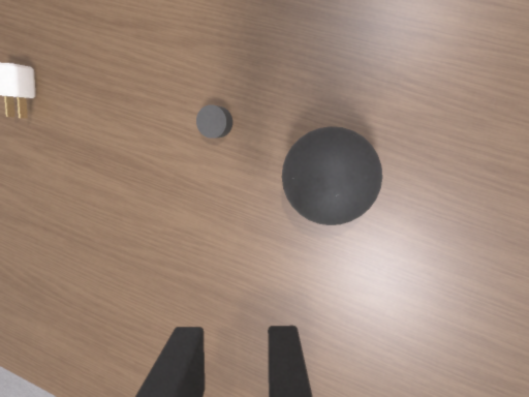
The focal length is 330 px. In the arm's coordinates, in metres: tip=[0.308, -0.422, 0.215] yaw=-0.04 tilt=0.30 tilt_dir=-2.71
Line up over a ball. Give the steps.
Ball: at (332, 176)
Spot straight below the gripper: (297, 240)
Gap right in the image: about 0.027 m
Gap up in the image: about 0.054 m
Image right, in the arm's axes = (cos(yaw), sin(yaw)) = (cos(-0.04), sin(-0.04)) = (0.999, -0.040)
Image up, in the arm's axes = (-sin(yaw), cos(yaw)) = (0.040, 0.999)
Move = gap right * image right + gap up * image up = 0.027 * (0.999, -0.040) + 0.054 * (0.040, 0.999) = (0.029, 0.053) m
Target = tip + move = (0.308, -0.422) + (0.029, 0.053) = (0.337, -0.369) m
Length of the move = sqrt(0.029^2 + 0.053^2) = 0.060 m
Lined up before the move (within 0.02 m)? 0.060 >= 0.02, so no
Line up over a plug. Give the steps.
Plug: at (17, 86)
Spot straight below the gripper: (297, 240)
Gap right in the image: about -0.212 m
Gap up in the image: about 0.112 m
Image right, in the arm's axes = (cos(yaw), sin(yaw)) = (cos(-0.04), sin(-0.04)) = (0.999, -0.040)
Image up, in the arm's axes = (-sin(yaw), cos(yaw)) = (0.040, 0.999)
Move = gap right * image right + gap up * image up = -0.212 * (0.999, -0.040) + 0.112 * (0.040, 0.999) = (-0.207, 0.120) m
Target = tip + move = (0.308, -0.422) + (-0.207, 0.120) = (0.101, -0.302) m
Length of the move = sqrt((-0.207)^2 + 0.120^2) = 0.239 m
Lined up before the move (within 0.02 m)? 0.239 >= 0.02, so no
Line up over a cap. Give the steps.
Cap: at (214, 121)
Spot straight below the gripper: (297, 240)
Gap right in the image: about -0.054 m
Gap up in the image: about 0.083 m
Image right, in the arm's axes = (cos(yaw), sin(yaw)) = (cos(-0.04), sin(-0.04)) = (0.999, -0.040)
Image up, in the arm's axes = (-sin(yaw), cos(yaw)) = (0.040, 0.999)
Move = gap right * image right + gap up * image up = -0.054 * (0.999, -0.040) + 0.083 * (0.040, 0.999) = (-0.051, 0.085) m
Target = tip + move = (0.308, -0.422) + (-0.051, 0.085) = (0.257, -0.337) m
Length of the move = sqrt((-0.051)^2 + 0.085^2) = 0.099 m
Lined up before the move (within 0.02 m)? 0.099 >= 0.02, so no
